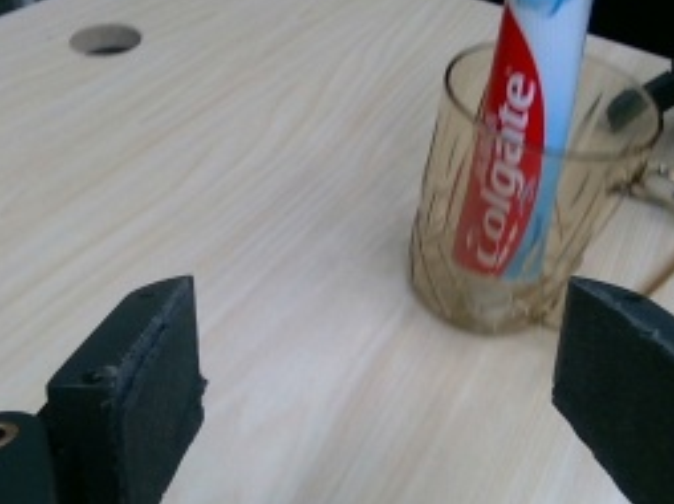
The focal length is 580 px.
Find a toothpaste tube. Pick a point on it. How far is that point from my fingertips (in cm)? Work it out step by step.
Where the fingertips would meet: at (381, 309), depth ≈ 11.2 cm
Toothpaste tube: at (537, 59), depth ≈ 19.6 cm
Ahead = object depth - fingertip depth = 19.6 - 11.2 = 8.4 cm
Right of the fingertips ≈ 6.2 cm
Down from the fingertips ≈ -8.0 cm
Total distance = √(ahead² + right² + down²) = √(8.4² + 6.2² + (-8.0)²) = 13.2 cm
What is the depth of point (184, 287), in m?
0.09
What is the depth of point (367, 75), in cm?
39.9
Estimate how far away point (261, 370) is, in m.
0.24
